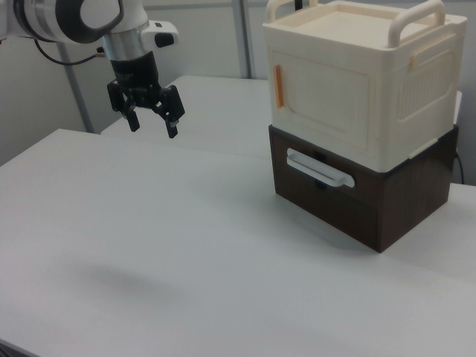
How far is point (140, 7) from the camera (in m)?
0.74
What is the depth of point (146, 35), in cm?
75.0
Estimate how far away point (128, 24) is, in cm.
72.8
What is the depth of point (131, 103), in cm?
84.9
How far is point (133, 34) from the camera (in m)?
0.74
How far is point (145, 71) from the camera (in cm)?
78.7
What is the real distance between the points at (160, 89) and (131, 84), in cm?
5.2
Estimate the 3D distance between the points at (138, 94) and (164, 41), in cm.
11.5
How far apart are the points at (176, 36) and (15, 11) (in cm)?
24.8
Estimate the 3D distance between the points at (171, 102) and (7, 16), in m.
0.28
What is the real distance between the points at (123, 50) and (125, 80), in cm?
5.9
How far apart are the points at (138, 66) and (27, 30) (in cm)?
17.6
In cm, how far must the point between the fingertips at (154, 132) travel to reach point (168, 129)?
5.3
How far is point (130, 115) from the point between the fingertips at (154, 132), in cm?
5.6
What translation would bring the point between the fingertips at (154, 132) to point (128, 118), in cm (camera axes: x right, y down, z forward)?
-5.0, -2.6, -0.8
